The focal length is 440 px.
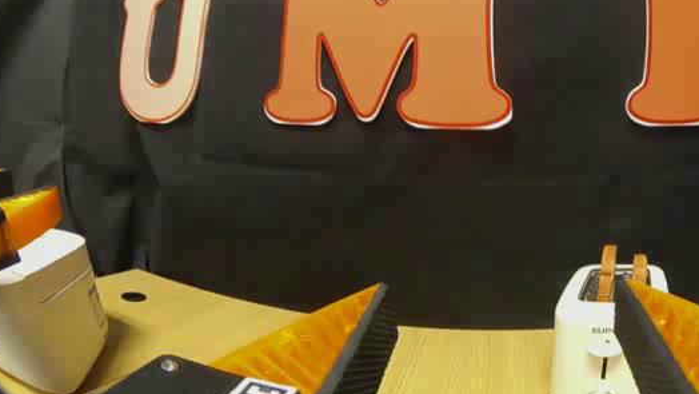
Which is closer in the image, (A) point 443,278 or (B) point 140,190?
(A) point 443,278

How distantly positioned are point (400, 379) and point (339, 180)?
12.80 inches

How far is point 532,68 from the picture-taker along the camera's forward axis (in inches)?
18.72

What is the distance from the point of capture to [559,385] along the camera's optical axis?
0.39 metres

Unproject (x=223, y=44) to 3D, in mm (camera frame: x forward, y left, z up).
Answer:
(654, 224, 262)

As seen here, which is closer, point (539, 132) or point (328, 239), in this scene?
point (539, 132)

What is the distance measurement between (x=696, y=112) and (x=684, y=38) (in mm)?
116

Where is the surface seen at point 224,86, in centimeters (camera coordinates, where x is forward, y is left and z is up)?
(66.8, 21.4, 18.8)

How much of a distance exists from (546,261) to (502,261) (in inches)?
2.43

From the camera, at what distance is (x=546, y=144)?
0.50m

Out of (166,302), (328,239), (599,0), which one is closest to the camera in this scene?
(599,0)

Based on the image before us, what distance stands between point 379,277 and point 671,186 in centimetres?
45.2

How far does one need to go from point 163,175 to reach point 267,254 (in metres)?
0.27

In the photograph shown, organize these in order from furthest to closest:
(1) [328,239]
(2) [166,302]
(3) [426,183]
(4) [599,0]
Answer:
(2) [166,302] → (1) [328,239] → (3) [426,183] → (4) [599,0]

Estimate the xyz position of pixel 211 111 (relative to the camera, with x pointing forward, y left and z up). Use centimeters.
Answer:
(69.2, 24.0, 14.5)

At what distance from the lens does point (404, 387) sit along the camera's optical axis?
1.688 ft

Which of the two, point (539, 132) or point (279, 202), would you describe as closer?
point (539, 132)

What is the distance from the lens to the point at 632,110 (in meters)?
0.44

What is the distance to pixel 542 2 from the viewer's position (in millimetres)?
446

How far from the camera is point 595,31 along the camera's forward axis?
1.409 feet

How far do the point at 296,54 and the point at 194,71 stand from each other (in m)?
0.22

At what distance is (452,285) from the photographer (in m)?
0.62

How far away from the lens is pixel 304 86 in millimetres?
597
